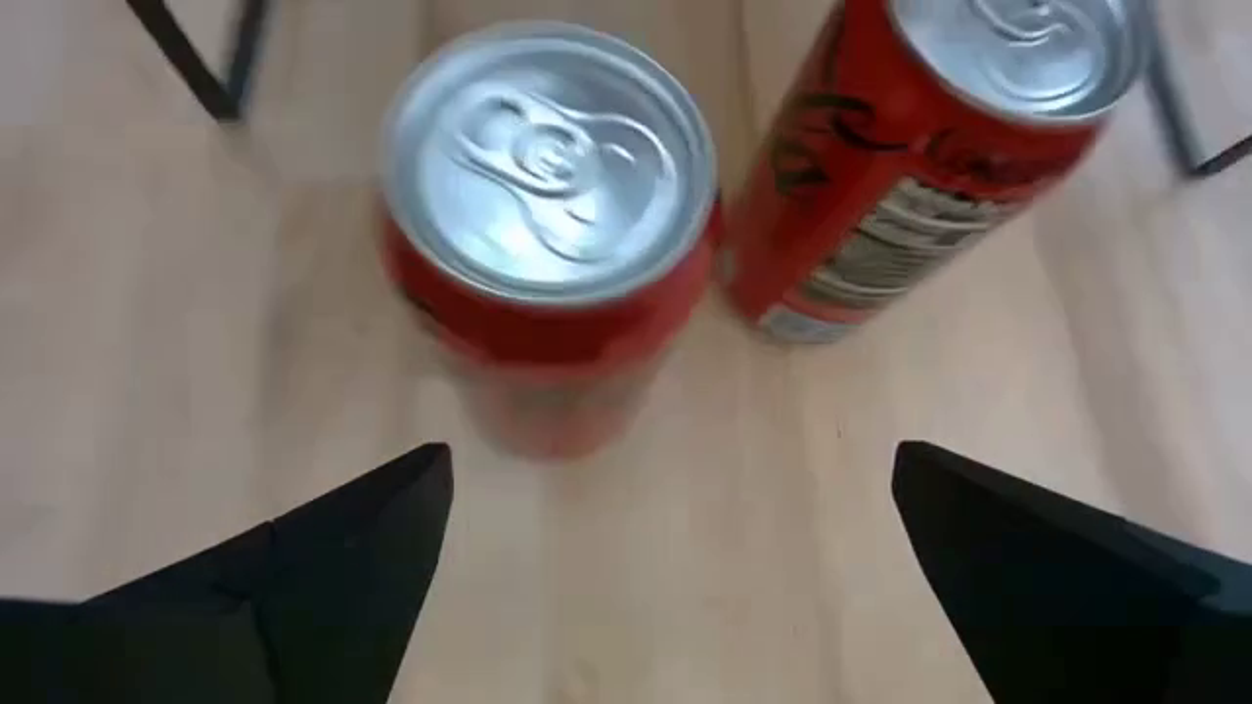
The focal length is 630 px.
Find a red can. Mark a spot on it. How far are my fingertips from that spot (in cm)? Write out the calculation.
Where the fingertips would meet: at (680, 461), depth ≈ 10.9 cm
Red can: at (550, 186), depth ≈ 10.5 cm
Ahead = object depth - fingertip depth = 10.5 - 10.9 = -0.4 cm
Right of the fingertips ≈ -2.2 cm
Down from the fingertips ≈ -4.6 cm
Straight-line distance = √(ahead² + right² + down²) = √((-0.4)² + (-2.2)² + (-4.6)²) = 5.1 cm
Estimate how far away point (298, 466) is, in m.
0.20
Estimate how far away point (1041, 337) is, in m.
0.25
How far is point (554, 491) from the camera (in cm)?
20.8
